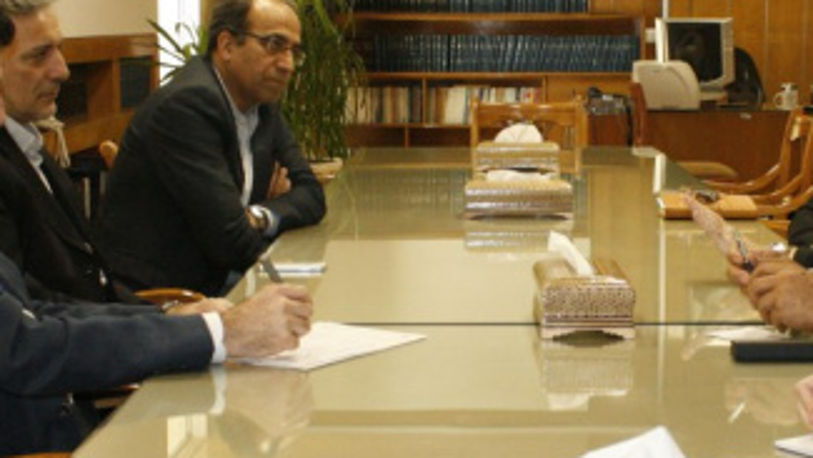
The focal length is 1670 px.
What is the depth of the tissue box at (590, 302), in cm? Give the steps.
Edges: (533, 299), (636, 299)
True size ≈ 16.5 cm
Apparent size = 636 − 533 = 103 px
Distance = focal length × true size ÷ apparent size = 1670 × 16.5 ÷ 103 = 267.5 cm
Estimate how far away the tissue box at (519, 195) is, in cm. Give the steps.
Edges: (463, 196), (575, 196)
True size ≈ 29.1 cm
Apparent size = 575 − 463 = 112 px
Distance = focal length × true size ÷ apparent size = 1670 × 29.1 ÷ 112 = 433.9 cm
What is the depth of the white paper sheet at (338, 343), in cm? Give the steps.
Edges: (235, 362), (421, 337)
True size ≈ 28.9 cm
Apparent size = √((421 − 235)² + (362 − 337)²) = 188 px
Distance = focal length × true size ÷ apparent size = 1670 × 28.9 ÷ 188 = 256.7 cm
